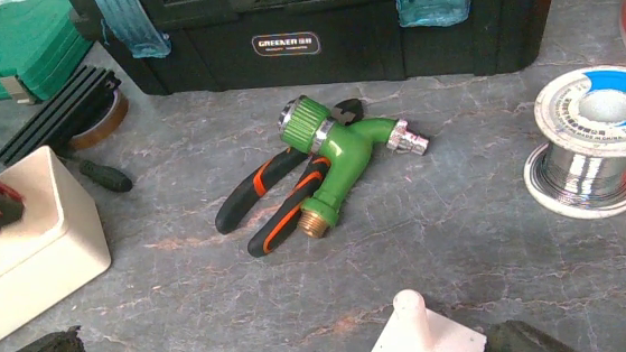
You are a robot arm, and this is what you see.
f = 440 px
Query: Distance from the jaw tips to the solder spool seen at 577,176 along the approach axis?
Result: 0.160 meters
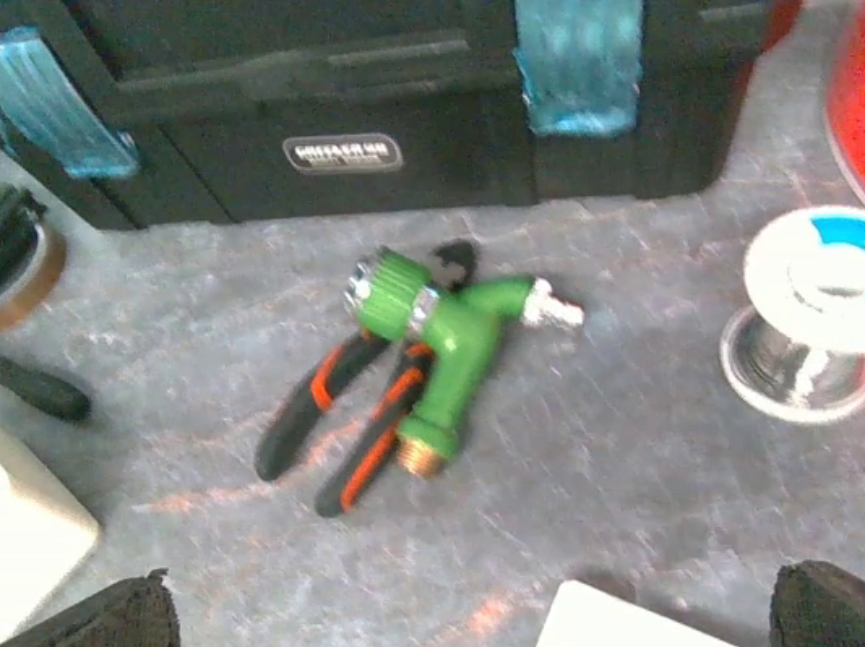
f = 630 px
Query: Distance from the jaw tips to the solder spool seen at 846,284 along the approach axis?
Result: 0.151 meters
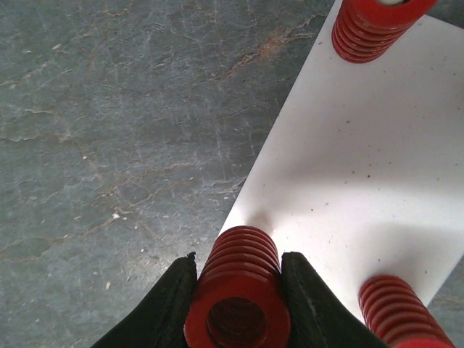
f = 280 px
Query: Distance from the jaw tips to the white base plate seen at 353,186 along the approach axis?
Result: 0.070 meters
